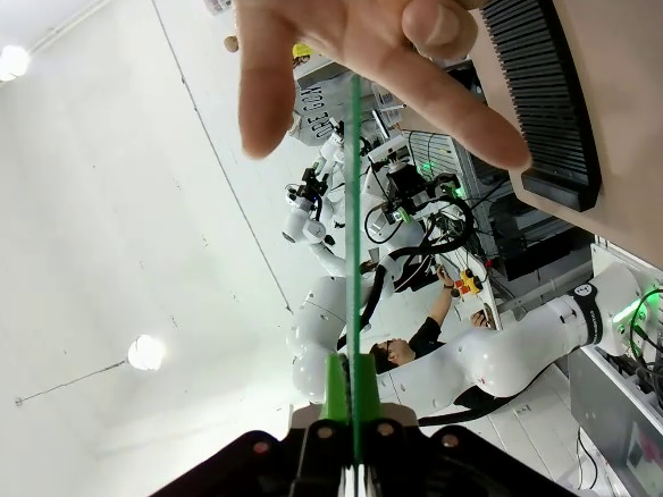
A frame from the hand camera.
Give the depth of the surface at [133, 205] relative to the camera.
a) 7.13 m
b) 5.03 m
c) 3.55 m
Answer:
b) 5.03 m
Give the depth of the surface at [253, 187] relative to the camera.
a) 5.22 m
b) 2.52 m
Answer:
a) 5.22 m
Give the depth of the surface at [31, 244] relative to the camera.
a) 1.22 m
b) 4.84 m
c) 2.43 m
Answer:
b) 4.84 m
